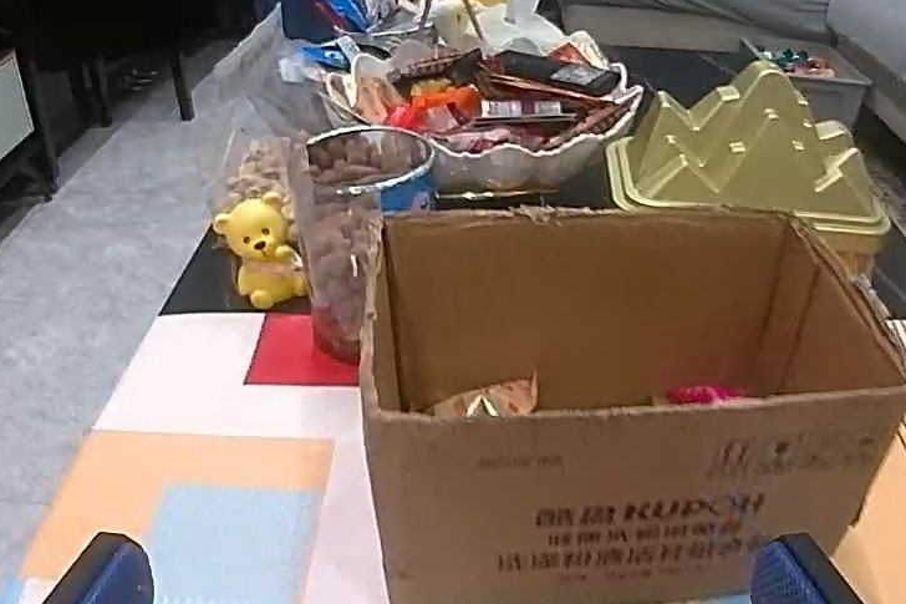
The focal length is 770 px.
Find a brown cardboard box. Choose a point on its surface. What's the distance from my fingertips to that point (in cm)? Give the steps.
Where the fingertips would meet: pixel (450, 525), depth ~ 13.1 cm
Brown cardboard box: pixel (595, 500), depth ~ 31.0 cm
Forward = object depth - fingertip depth = 31.0 - 13.1 = 17.9 cm
Right of the fingertips ~ 6.0 cm
Down from the fingertips ~ 3.8 cm
Straight-line distance = sqrt(forward**2 + right**2 + down**2) = sqrt(17.9**2 + 6.0**2 + 3.8**2) = 19.3 cm
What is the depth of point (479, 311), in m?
0.428
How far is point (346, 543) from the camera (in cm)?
41.7
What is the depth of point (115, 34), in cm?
189.7
